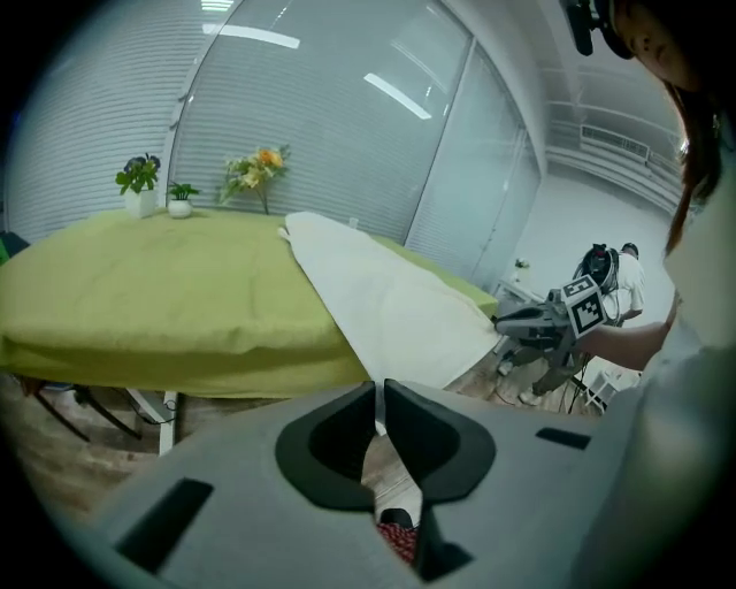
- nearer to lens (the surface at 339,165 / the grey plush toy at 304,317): no grey plush toy visible
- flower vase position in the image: 260,170
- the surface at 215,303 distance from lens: 118 mm
